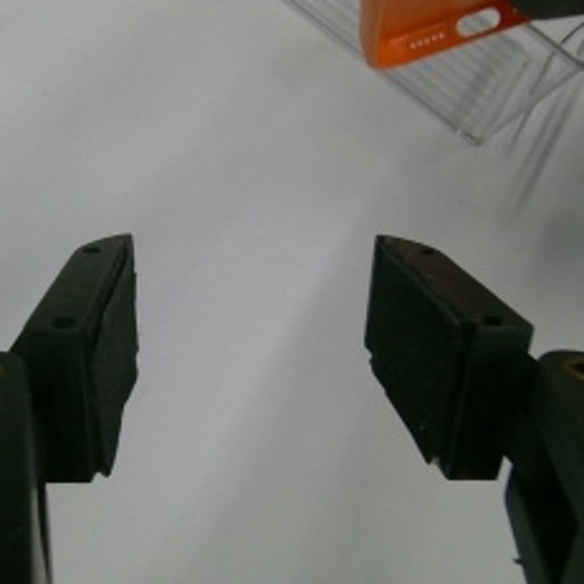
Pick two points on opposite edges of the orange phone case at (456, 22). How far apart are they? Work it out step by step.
Real span: about 4.6 cm
Edges: (362, 22), (519, 22)
Apparent span = 519 - 362 = 157 px
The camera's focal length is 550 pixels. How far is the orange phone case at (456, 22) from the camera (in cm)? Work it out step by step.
Depth = focal length * real span / apparent span = 550 * 4.6 / 157 = 16.1 cm
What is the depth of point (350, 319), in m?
0.267
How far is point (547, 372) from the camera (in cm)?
6.9
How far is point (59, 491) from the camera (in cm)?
21.5
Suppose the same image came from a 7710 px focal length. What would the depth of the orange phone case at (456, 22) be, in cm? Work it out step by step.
Depth = focal length * real span / apparent span = 7710 * 4.6 / 157 = 225.9 cm
